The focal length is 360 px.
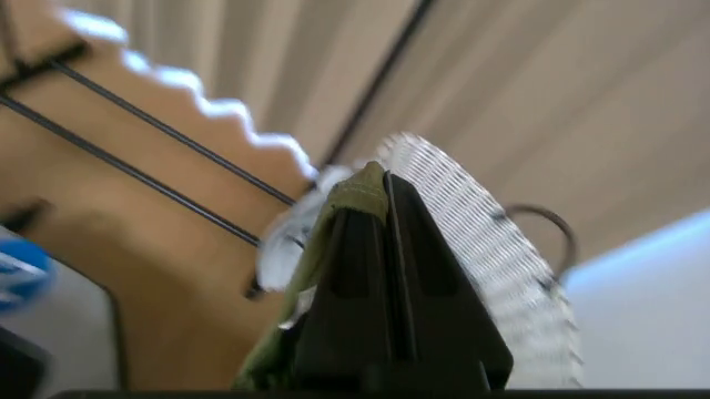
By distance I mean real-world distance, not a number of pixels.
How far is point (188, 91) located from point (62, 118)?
287 millimetres

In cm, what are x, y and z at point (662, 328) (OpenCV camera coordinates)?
(60.5, 25.2, 69.9)

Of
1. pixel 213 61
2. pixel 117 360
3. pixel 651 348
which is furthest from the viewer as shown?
pixel 213 61

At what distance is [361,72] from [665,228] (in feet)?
2.530

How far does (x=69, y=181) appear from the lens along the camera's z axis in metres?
0.738

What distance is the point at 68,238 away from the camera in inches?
26.99

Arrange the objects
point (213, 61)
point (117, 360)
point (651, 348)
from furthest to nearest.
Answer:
1. point (213, 61)
2. point (651, 348)
3. point (117, 360)

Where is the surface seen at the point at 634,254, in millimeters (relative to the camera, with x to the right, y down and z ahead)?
(628, 122, 799)

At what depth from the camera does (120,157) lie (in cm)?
80.2

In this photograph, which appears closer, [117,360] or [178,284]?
[117,360]

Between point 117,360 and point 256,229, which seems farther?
point 256,229

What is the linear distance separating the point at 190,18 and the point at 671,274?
48.16 inches

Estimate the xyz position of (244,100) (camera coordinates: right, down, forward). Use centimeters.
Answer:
(-31.4, -29.1, 105.9)

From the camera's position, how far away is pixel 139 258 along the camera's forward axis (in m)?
0.719

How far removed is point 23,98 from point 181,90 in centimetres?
32.4

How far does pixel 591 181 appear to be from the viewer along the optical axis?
0.831 metres

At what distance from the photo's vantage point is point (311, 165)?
1.016 metres

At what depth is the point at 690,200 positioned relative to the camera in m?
0.738

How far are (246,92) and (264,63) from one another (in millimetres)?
129

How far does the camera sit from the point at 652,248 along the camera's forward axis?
765 millimetres

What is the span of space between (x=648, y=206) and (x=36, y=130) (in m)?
1.336

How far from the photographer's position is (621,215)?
2.736 ft

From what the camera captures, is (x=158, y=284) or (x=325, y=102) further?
(x=325, y=102)
